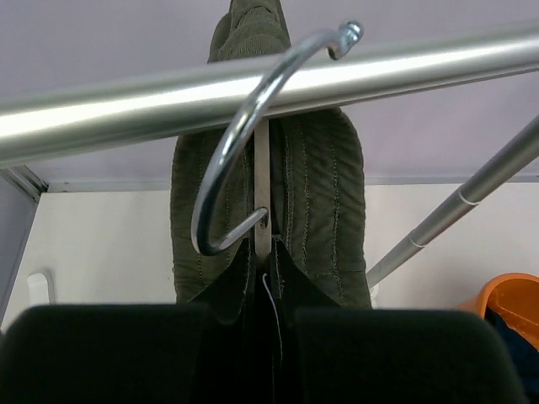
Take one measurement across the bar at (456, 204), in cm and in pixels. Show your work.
True size ≈ 2.1 cm
Endpoints: (449, 196), (465, 214)
Size in pixels = √((465 - 449)² + (214 - 196)²) = 24 px
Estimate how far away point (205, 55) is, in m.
0.435
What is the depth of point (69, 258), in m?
0.598
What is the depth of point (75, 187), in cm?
67.3
